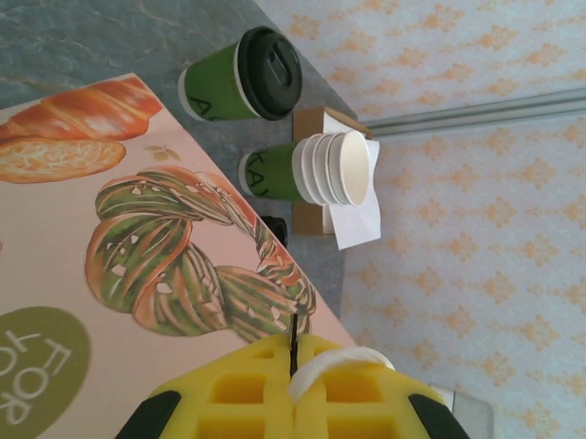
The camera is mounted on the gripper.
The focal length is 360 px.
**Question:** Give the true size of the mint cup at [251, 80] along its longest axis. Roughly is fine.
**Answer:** Estimated 0.13 m.

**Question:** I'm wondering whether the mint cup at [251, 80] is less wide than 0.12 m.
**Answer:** yes

